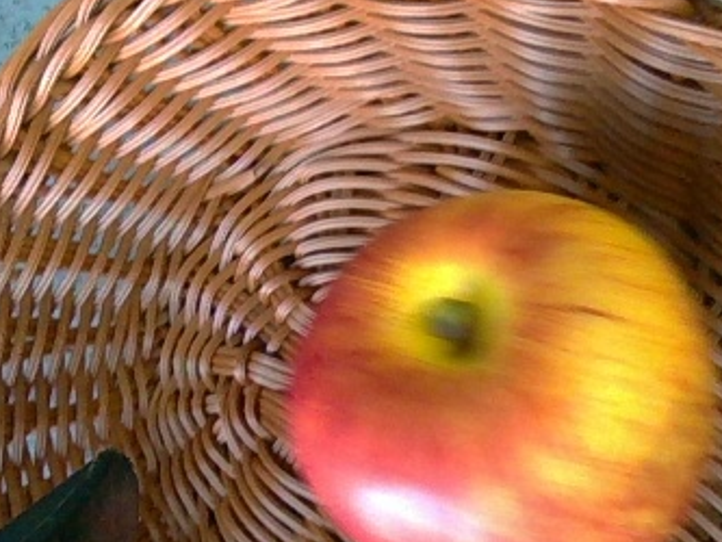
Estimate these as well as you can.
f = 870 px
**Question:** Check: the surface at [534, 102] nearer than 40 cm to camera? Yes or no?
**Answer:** yes

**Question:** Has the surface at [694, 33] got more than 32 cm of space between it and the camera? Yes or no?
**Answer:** no

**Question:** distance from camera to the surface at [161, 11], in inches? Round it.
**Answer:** 7 in

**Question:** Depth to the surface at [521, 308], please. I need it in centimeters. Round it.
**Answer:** 14 cm

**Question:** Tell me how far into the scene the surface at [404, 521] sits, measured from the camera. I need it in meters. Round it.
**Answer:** 0.14 m

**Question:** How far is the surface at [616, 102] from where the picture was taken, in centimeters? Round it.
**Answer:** 17 cm

